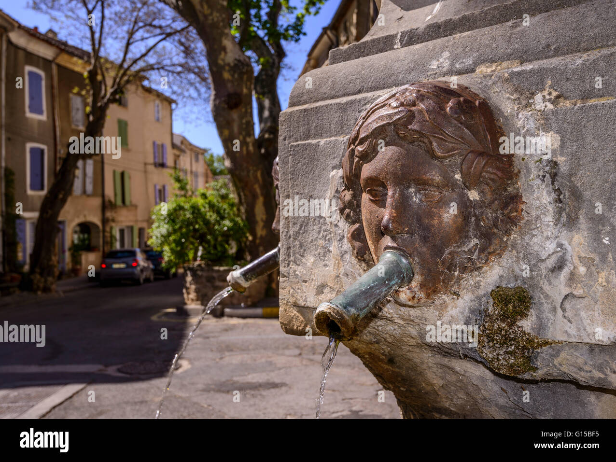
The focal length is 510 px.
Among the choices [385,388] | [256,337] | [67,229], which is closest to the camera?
[385,388]

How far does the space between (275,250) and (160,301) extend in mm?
10974

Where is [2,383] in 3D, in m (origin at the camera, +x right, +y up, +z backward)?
(-3.29, -1.64, -5.55)

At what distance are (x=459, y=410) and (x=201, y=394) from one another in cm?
389

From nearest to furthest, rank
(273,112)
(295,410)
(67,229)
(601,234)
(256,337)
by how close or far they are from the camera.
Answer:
(601,234), (295,410), (256,337), (273,112), (67,229)

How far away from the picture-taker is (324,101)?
6.09ft

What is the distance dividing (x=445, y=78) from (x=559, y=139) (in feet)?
1.22

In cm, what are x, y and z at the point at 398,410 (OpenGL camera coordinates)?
(83, -165, -474)

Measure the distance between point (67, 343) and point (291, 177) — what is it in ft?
22.8

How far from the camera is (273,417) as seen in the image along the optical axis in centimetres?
447

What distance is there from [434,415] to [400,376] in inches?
7.4

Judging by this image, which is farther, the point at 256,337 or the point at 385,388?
the point at 256,337

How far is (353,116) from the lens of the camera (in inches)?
68.2

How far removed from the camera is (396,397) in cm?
215

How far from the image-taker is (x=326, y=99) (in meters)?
1.86

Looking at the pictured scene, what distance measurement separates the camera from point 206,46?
8794 mm

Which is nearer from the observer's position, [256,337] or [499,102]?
[499,102]

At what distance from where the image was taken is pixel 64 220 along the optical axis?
18.6m

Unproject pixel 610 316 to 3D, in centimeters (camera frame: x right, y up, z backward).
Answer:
(80, -22, -135)

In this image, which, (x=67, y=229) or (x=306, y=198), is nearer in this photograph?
(x=306, y=198)

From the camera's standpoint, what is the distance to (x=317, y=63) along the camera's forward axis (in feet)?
53.9

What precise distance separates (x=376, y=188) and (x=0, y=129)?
16426 millimetres

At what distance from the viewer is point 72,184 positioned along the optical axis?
13.5 metres
